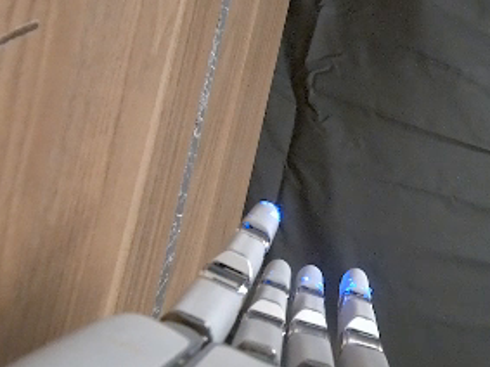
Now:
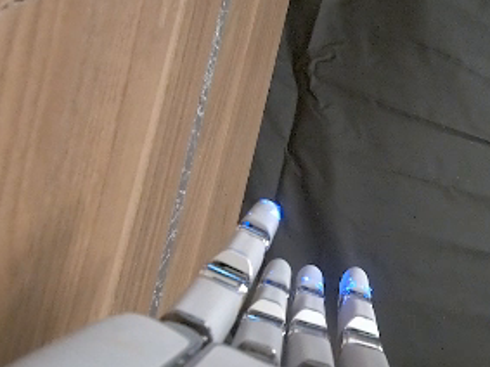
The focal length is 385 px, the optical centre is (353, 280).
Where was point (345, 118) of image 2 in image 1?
[344, 130]
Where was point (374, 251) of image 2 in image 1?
[374, 260]
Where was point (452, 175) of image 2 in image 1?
[453, 186]
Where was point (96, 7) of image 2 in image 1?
[85, 41]
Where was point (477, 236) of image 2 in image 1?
[479, 246]
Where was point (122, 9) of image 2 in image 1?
[112, 40]
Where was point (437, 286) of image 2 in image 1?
[439, 298]
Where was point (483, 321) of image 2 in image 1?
[487, 332]
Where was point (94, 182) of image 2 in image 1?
[86, 218]
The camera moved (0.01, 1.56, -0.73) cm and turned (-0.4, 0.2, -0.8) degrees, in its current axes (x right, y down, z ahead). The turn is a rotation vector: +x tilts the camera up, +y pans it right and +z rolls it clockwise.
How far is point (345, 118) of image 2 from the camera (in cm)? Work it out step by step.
Match in image 1: (344, 130)
Lens distortion: small, but non-square pixels can throw off triangulation
Depth ≈ 62.9 cm
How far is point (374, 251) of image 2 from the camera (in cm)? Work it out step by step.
Match in image 1: (374, 260)
Lens distortion: small
With the camera's turn undone = (374, 260) rotated by (0.4, -0.2, 0.8) degrees = (373, 258)
Disparity in y = 258 - 251 = 7 px, too small to triangulate
Depth ≈ 63.3 cm
